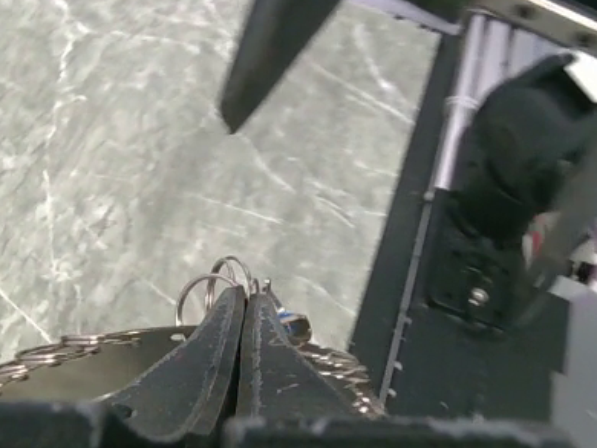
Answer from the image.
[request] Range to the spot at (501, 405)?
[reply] 419 millimetres
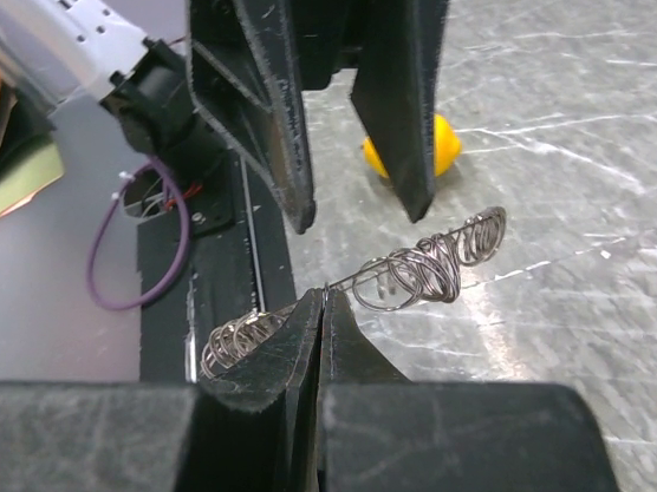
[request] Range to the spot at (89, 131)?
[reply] 659 millimetres
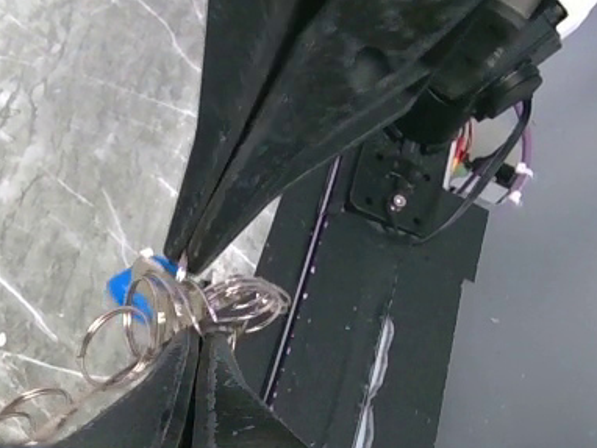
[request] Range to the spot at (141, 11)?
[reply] 477 millimetres
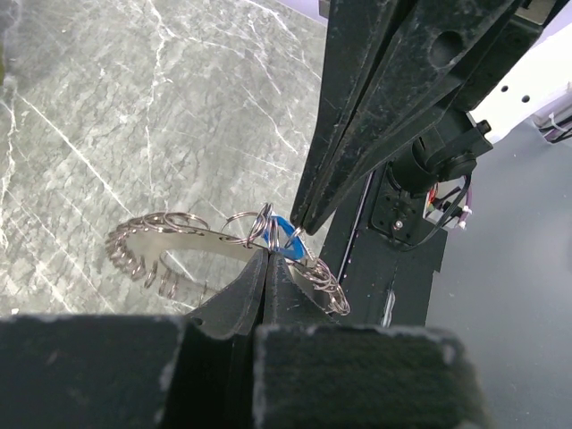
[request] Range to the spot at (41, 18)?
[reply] 464 millimetres
